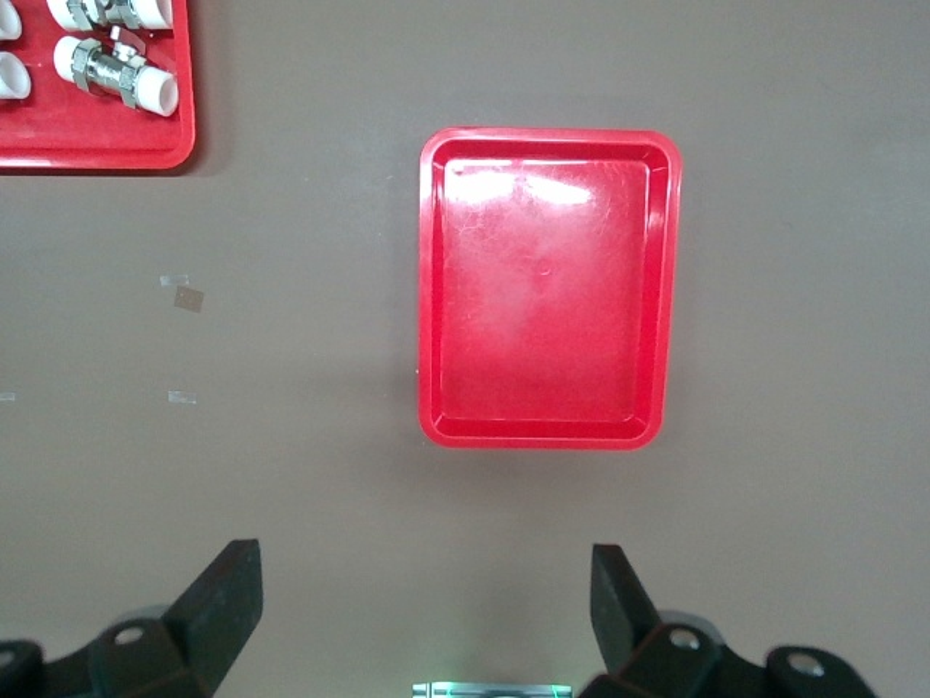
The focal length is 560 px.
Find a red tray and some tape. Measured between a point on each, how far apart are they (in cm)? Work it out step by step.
Red tray: pixel (550, 226), depth ~ 60.1 cm
Tape: pixel (176, 396), depth ~ 63.5 cm
Gap in the image plane ~ 45.7 cm
Depth gap = 63.5 - 60.1 = 3.4 cm
Distance = sqrt(gap in the image plane**2 + depth gap**2) = sqrt(45.7**2 + 3.4**2) = 45.8 cm
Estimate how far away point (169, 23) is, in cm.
54.4
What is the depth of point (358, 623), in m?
0.685
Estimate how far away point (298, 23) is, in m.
0.566
